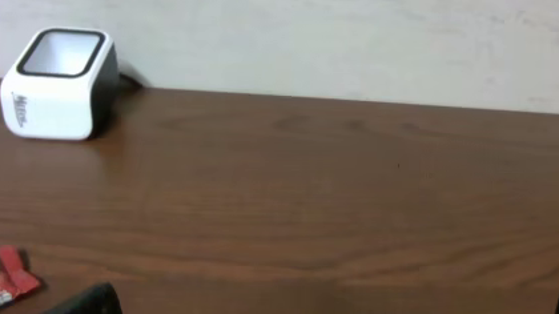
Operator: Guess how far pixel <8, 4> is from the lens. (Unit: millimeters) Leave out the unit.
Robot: 581
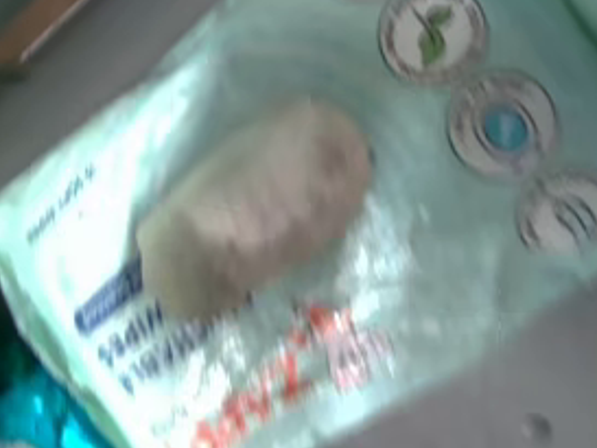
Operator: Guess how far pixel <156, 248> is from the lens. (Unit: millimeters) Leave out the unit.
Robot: 107
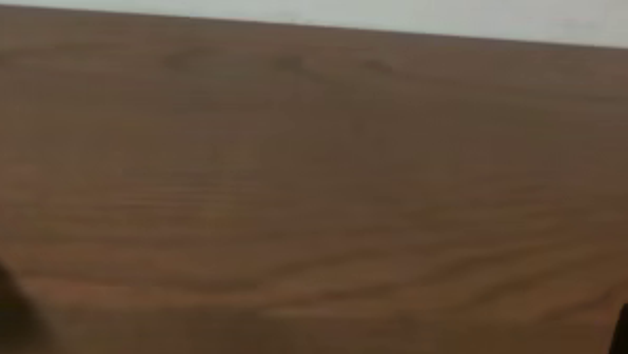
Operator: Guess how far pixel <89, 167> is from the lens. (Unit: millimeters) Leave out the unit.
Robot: 401
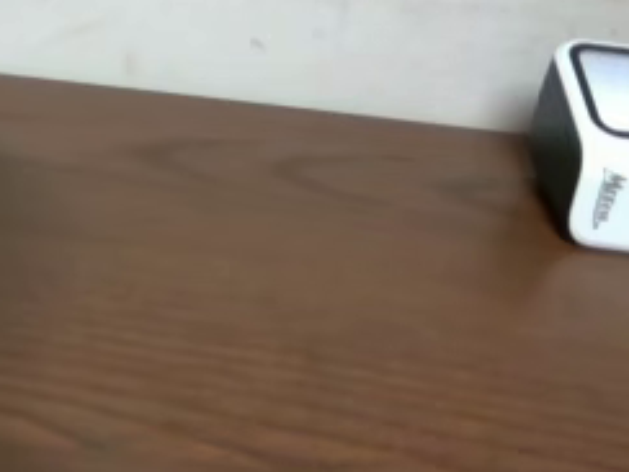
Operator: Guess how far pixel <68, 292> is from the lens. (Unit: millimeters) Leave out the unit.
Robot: 390
